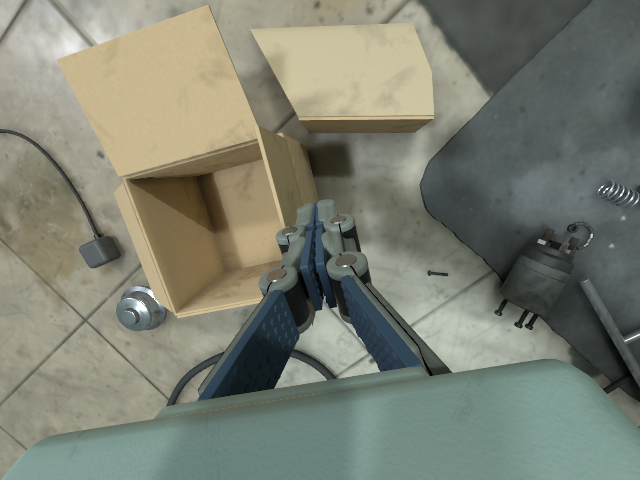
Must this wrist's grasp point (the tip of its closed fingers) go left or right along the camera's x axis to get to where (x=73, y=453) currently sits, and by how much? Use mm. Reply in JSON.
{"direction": "left", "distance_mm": 40}

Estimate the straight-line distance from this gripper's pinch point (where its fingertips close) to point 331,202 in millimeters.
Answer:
19

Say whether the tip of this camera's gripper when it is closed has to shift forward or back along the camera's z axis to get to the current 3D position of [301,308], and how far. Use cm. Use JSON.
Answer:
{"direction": "back", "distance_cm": 5.5}

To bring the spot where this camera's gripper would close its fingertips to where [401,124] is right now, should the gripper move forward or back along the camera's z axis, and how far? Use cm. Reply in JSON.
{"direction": "forward", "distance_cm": 10.8}

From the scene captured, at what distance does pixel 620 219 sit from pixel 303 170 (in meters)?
0.356

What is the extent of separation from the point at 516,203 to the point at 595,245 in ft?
0.341

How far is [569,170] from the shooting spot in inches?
12.39

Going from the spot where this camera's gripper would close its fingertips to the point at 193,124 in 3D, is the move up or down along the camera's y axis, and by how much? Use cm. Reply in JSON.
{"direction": "up", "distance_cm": 8.4}

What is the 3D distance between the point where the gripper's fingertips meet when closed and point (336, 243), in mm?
43

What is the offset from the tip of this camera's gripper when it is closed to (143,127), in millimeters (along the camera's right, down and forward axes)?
(-139, -83, 55)

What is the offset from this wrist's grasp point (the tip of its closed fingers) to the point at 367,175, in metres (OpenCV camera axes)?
(0.056, -0.071, 0.172)

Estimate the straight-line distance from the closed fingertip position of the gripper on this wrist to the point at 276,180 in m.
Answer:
0.040

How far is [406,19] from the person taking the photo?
301mm

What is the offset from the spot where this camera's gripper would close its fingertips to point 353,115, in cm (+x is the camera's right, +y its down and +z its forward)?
(3.0, -10.6, 8.8)

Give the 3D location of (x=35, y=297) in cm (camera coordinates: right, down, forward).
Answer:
(-42.5, 8.6, 43.1)

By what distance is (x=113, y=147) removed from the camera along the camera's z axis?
0.766ft

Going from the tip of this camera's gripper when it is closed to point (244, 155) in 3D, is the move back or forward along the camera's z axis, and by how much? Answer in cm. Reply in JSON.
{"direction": "forward", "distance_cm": 10.9}

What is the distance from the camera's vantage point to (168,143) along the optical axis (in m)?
0.230

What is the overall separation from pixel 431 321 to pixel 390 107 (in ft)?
0.880

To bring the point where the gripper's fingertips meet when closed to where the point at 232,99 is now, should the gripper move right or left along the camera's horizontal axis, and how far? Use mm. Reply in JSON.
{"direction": "left", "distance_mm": 65}
